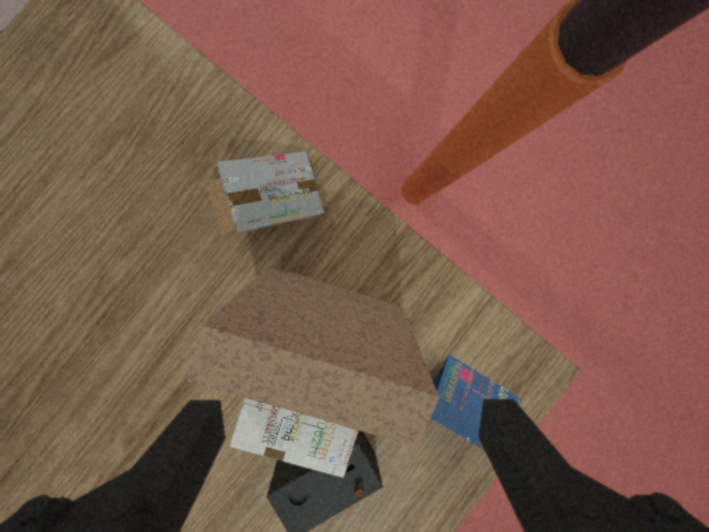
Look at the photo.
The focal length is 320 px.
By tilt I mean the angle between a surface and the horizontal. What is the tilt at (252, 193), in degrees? 23
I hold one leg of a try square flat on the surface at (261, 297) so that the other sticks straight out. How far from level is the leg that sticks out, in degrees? 13
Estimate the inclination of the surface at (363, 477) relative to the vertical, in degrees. 89
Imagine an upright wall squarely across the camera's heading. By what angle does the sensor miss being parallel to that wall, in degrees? 86
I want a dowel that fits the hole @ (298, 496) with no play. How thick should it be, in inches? 0.7
